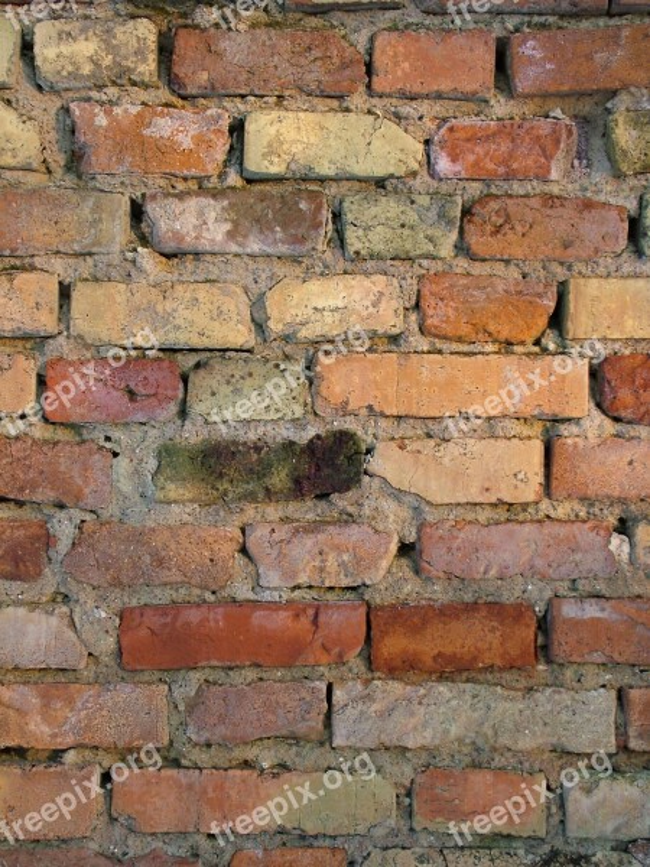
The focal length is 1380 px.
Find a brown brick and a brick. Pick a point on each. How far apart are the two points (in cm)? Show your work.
Brown brick: at (452, 385), depth ≈ 124.3 cm
Brick: at (471, 715), depth ≈ 124.6 cm
Difference in the image plane ≈ 29.9 cm
Depth difference = 124.6 − 124.3 = 0.3 cm
Straight-line distance = √(difference in the image plane² + depth difference²) = √(29.9² + 0.3²) = 29.9 cm
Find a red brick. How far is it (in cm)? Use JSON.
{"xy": [241, 635], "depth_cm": 124.5}
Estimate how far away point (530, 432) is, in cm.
125.1
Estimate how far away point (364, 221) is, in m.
1.241
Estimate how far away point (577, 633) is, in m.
1.245
